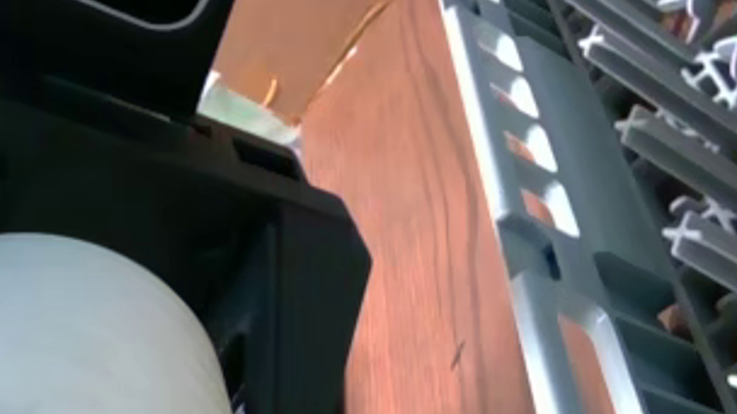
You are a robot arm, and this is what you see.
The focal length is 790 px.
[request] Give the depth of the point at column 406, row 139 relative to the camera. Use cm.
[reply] Approx. 64.2 centimetres
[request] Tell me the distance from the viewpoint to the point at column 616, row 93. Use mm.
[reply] Approx. 416 millimetres
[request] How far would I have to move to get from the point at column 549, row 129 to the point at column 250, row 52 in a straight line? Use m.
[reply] Approx. 0.524 metres
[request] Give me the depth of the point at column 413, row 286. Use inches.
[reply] Approx. 20.9 inches
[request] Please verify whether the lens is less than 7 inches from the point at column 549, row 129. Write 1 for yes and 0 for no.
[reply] 0
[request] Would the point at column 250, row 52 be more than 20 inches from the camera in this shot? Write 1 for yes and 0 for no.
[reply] 1
